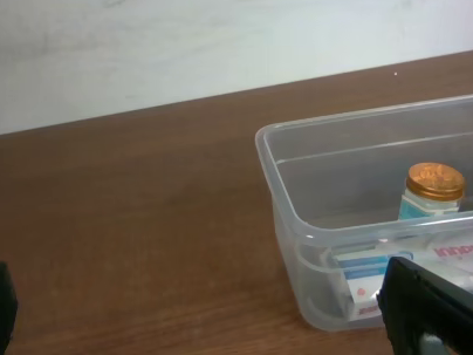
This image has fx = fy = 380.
How far is the container located at (338, 157) from the end effector fingertips? I need it in centimetres.
26.0 centimetres, roughly.
Robot self-check: advance 30 centimetres in gripper direction; still short of the yellow-topped jar located at (436, 183)? (yes/no)
no
Where's the yellow-topped jar located at (436, 183) relative to the claw, left or right?
Right, that's it.
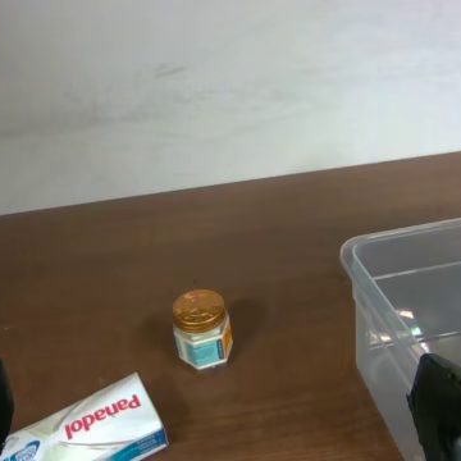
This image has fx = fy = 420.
How far is the jar located at (204, 339) from the end effector fingertips? I need it in centimetres.
21.8 centimetres, roughly.
Robot self-check: advance 20 centimetres in gripper direction; still short of the box located at (106, 428)? (yes/no)
no
Where's the box located at (106, 428) relative to the claw, left or right?
Left, that's it.
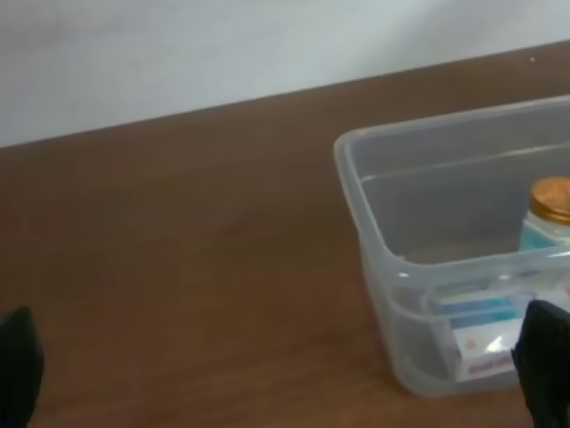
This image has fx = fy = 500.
How far is the container located at (439, 174) from the end effector fingertips? I need it in centimetres.
25.6 centimetres, roughly.
Robot self-check: advance 9 centimetres in gripper direction; still short of the yellow-topped jar located at (564, 214)? (yes/no)
yes
Where's the yellow-topped jar located at (564, 214) relative to the claw, left or right?
Right, that's it.
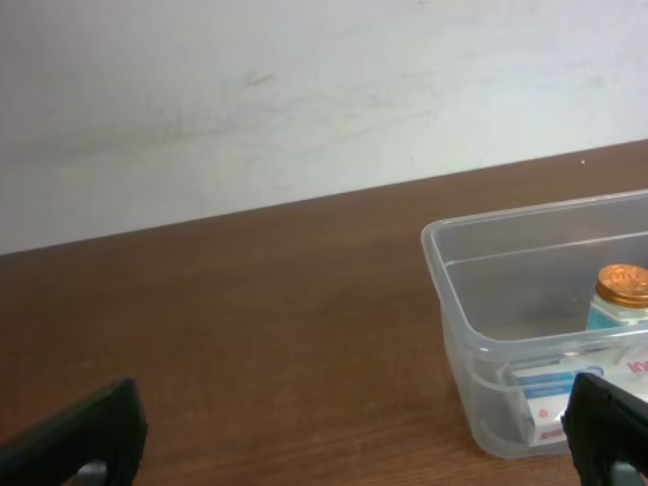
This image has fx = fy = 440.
How far is the yellow-topped jar located at (629, 288) from the end effector fingertips? I need it in centimetres.
27.5 centimetres, roughly.
Robot self-check: advance 9 centimetres in gripper direction; still short of the container located at (515, 261)? (yes/no)
yes
Where's the container located at (515, 261) relative to the claw, left or right?
Right, that's it.
